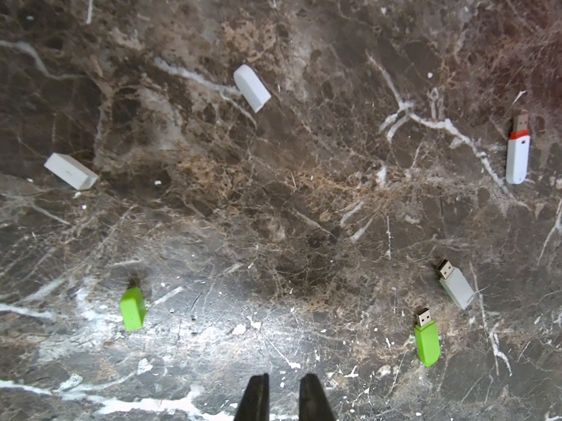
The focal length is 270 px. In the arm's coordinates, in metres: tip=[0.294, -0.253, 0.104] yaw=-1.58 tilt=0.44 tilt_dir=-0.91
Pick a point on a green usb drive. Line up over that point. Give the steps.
Green usb drive: pixel (425, 331)
Going straight down, the gripper lands at: (235, 290)
Gap right in the picture ≈ 0.167 m
Gap up in the picture ≈ -0.057 m
Picture right, in the arm's axes = (cos(yaw), sin(yaw)) = (cos(-1.58), sin(-1.58)) = (-0.009, -1.000)
Picture up, in the arm's axes = (-sin(yaw), cos(yaw)) = (1.000, -0.009)
Move = gap right * picture right + gap up * picture up = 0.167 * (-0.009, -1.000) + (-0.057) * (1.000, -0.009) = (-0.059, -0.166) m
New position = tip + move = (0.294, -0.253) + (-0.059, -0.166) = (0.235, -0.419) m
Distance to move = sqrt((-0.059)^2 + (-0.166)^2) = 0.176 m
Already lined up (within 0.02 m)? 0.176 >= 0.02, so no
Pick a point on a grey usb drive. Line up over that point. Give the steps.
Grey usb drive: pixel (454, 282)
Going straight down, the gripper lands at: (235, 290)
Gap right in the picture ≈ 0.194 m
Gap up in the picture ≈ -0.016 m (measured in the arm's xy plane; from this camera angle, the point appears above the landing spot)
Picture right, in the arm's axes = (cos(yaw), sin(yaw)) = (cos(-1.58), sin(-1.58)) = (-0.009, -1.000)
Picture up, in the arm's axes = (-sin(yaw), cos(yaw)) = (1.000, -0.009)
Move = gap right * picture right + gap up * picture up = 0.194 * (-0.009, -1.000) + (-0.016) * (1.000, -0.009) = (-0.018, -0.194) m
New position = tip + move = (0.294, -0.253) + (-0.018, -0.194) = (0.276, -0.447) m
Distance to move = sqrt((-0.018)^2 + (-0.194)^2) = 0.195 m
Already lined up (within 0.02 m)? 0.195 >= 0.02, so no
